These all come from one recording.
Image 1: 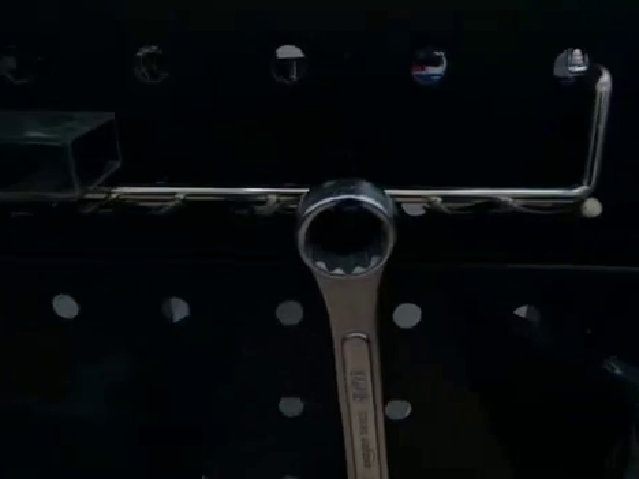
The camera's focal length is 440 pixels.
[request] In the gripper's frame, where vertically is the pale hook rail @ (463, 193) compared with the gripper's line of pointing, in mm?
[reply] Up by 30 mm
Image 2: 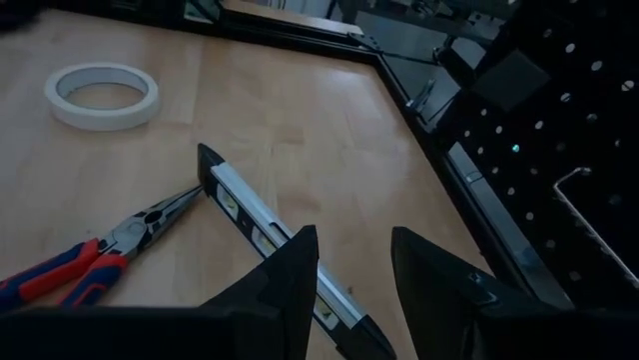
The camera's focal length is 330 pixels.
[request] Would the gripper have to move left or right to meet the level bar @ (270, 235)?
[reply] Left
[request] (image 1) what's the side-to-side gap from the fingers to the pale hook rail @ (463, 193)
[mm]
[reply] Right by 24 mm
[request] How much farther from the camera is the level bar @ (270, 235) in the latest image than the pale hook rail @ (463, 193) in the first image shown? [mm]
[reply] 146 mm
